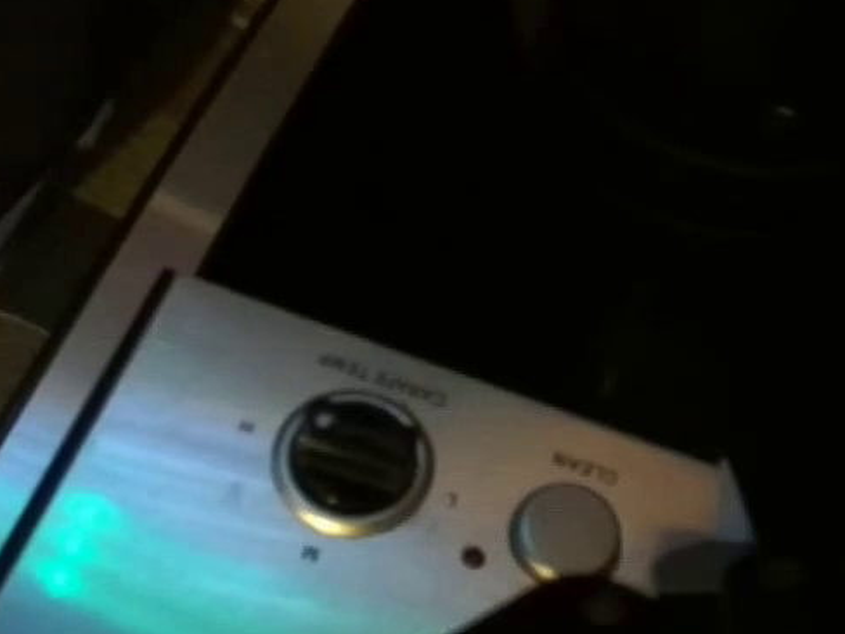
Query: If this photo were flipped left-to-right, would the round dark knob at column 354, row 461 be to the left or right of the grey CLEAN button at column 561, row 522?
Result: right
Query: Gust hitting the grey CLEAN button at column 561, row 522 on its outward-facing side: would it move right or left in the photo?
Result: left
